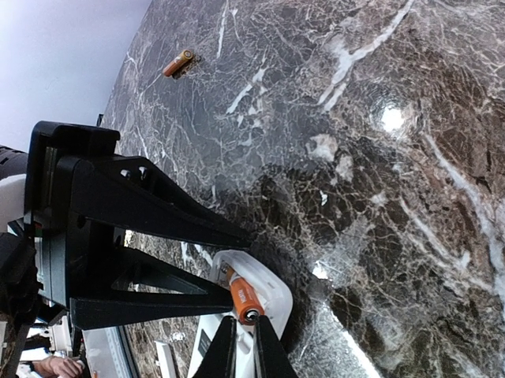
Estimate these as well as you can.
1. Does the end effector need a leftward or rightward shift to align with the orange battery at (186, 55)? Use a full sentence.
The side of the gripper that the orange battery at (186, 55) is on is the left.
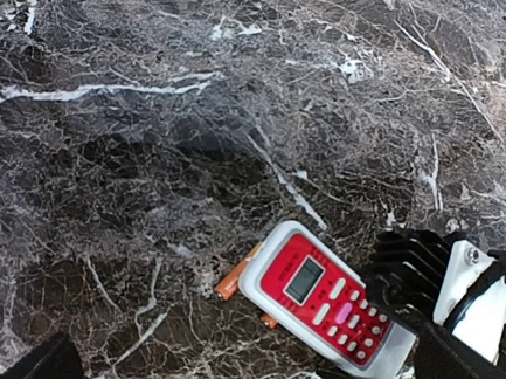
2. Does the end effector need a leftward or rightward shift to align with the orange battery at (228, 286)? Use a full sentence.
The side of the gripper that the orange battery at (228, 286) is on is the left.
